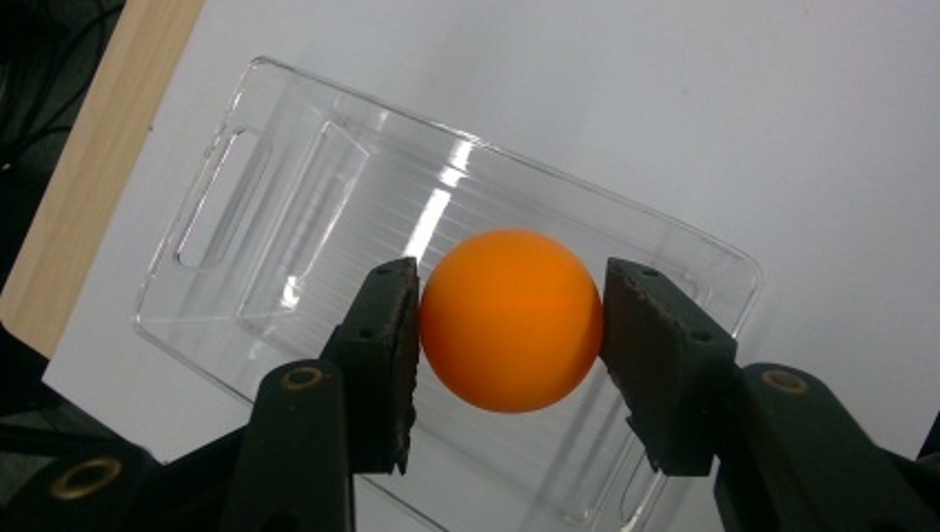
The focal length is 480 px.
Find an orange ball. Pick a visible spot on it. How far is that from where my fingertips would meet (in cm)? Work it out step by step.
Where the fingertips would meet: pixel (511, 298), depth ≈ 11.4 cm
Orange ball: pixel (511, 302), depth ≈ 7.9 cm
Forward = object depth − fingertip depth = 7.9 − 11.4 = -3.5 cm
Right of the fingertips ≈ -0.3 cm
Down from the fingertips ≈ -0.1 cm
Straight-line distance = √(forward² + right² + down²) = √((-3.5)² + (-0.3)² + (-0.1)²) = 3.5 cm
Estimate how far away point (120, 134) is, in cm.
38.3
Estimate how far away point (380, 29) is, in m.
0.31
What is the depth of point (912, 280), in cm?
23.9
